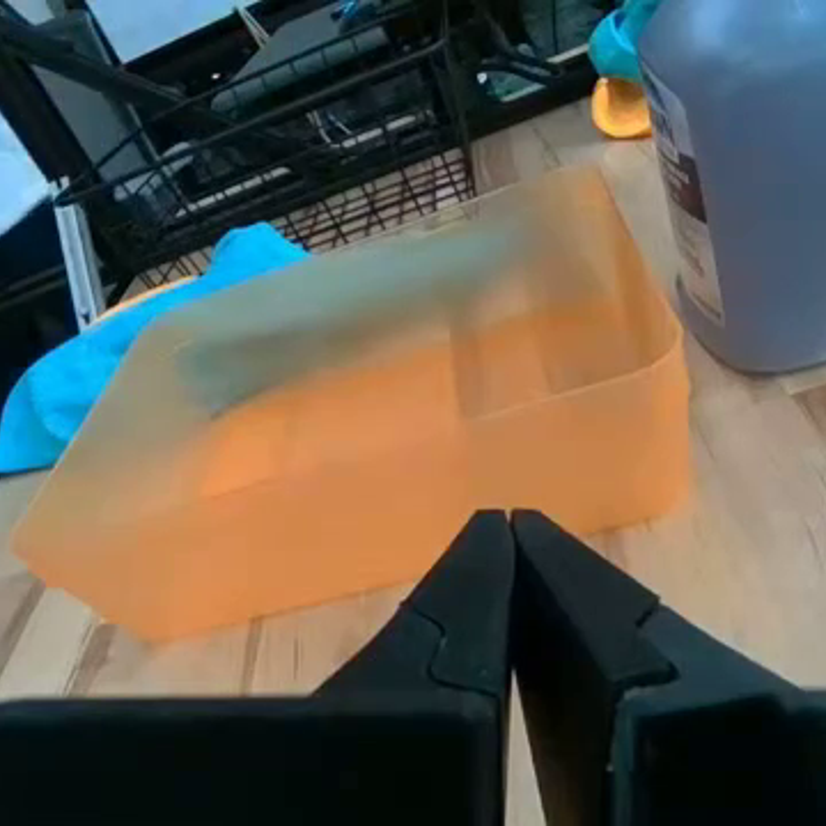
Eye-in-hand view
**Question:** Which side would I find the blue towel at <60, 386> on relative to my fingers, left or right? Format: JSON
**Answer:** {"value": "left"}

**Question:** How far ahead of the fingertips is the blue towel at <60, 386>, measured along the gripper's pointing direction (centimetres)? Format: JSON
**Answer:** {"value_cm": 33.5}

